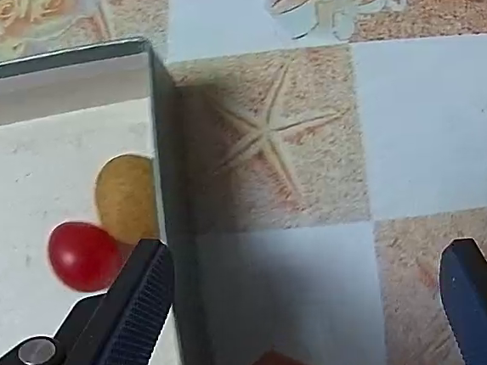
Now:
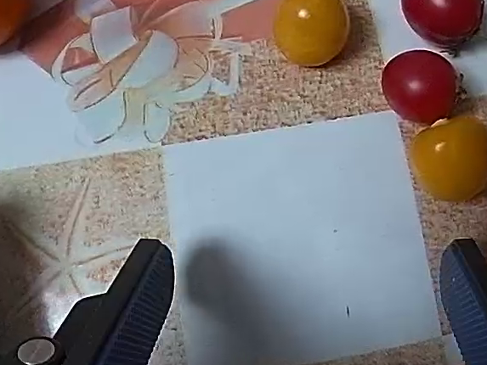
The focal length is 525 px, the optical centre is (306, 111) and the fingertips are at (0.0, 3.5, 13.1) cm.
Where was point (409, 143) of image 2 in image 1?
out of view
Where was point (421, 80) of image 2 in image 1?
out of view
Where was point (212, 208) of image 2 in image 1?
[388, 91]
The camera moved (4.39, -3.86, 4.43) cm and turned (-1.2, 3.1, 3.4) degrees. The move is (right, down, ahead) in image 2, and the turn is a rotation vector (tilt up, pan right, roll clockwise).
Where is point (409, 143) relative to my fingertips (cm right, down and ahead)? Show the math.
In image 1: out of view, so can't triangulate
Depth ≈ 14.3 cm
Right of the camera = (x - centre x) · depth / focal length = (409 - 306) · 14.3 / 525 = 2.8 cm
Down from the camera = (y - centre y) · depth / focal length = (143 - 111) · 14.3 / 525 = 0.9 cm
From the fingertips = (right, down, depth) - fingertips = (2.8, 0.9, 14.3) - (0.0, 3.5, 13.1) = (2.8, -2.6, 1.2) cm
Between the fingers? no
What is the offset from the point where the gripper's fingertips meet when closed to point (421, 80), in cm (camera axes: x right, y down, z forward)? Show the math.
In image 1: out of view, so can't triangulate
Depth ≈ 13.1 cm
Right of the camera = (x - centre x) · depth / focal length = (421 - 306) · 13.1 / 525 = 2.9 cm
Down from the camera = (y - centre y) · depth / focal length = (80 - 111) · 13.1 / 525 = -0.8 cm
From the fingertips = (right, down, depth) - fingertips = (2.9, -0.8, 13.1) - (0.0, 3.5, 13.1) = (2.9, -4.3, 0.0) cm
Between the fingers? no
